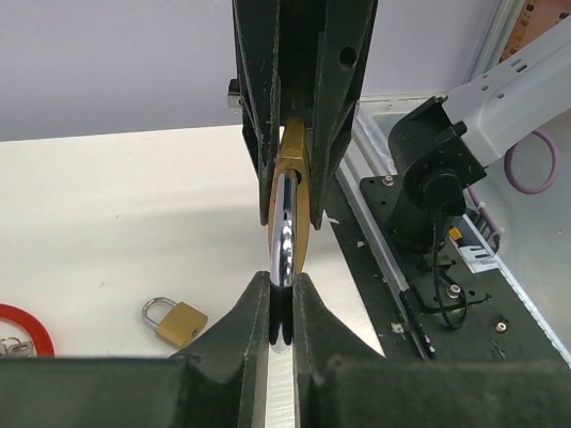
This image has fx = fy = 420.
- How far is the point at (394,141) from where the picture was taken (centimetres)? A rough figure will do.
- About 41 centimetres.
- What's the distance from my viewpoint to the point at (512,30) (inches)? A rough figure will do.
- About 27 inches.
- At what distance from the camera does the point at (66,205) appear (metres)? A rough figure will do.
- About 0.48 metres.
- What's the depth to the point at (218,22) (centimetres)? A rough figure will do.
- About 58 centimetres.
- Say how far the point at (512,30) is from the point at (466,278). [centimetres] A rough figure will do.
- About 48 centimetres.
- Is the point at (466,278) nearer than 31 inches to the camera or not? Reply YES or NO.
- YES.
